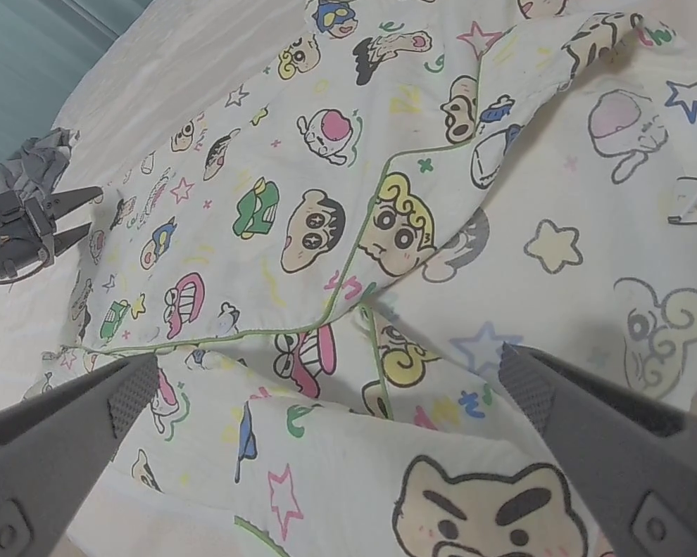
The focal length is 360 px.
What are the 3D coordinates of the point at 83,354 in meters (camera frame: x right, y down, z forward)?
(-0.236, 0.082, 0.290)

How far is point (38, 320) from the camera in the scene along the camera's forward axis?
469 mm

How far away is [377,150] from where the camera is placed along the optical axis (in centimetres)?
18.8

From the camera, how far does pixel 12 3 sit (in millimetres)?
903

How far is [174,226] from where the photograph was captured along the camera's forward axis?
0.973 feet

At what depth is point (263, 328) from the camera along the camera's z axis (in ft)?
0.681

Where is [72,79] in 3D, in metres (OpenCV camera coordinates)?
(-1.428, -0.936, 1.361)

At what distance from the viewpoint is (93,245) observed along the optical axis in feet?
1.321

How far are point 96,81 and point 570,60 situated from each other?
4.333 feet

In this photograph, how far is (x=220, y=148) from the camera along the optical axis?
284 mm

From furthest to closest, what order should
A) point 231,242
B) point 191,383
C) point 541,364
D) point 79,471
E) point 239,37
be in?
point 239,37
point 231,242
point 191,383
point 541,364
point 79,471

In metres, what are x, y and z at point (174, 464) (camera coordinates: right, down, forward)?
(-0.100, 0.118, 0.205)

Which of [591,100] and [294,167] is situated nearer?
[591,100]

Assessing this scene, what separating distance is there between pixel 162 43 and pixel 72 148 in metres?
0.381

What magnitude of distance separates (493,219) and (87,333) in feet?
1.193

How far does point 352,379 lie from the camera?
0.168 meters

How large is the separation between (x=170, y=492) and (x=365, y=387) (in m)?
0.147

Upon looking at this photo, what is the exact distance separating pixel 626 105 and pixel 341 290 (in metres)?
0.148

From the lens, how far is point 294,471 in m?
0.130

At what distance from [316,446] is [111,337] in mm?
257

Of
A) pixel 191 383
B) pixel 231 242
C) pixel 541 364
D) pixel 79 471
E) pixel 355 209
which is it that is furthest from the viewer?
pixel 231 242

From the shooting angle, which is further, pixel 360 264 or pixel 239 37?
pixel 239 37

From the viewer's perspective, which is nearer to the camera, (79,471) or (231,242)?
(79,471)
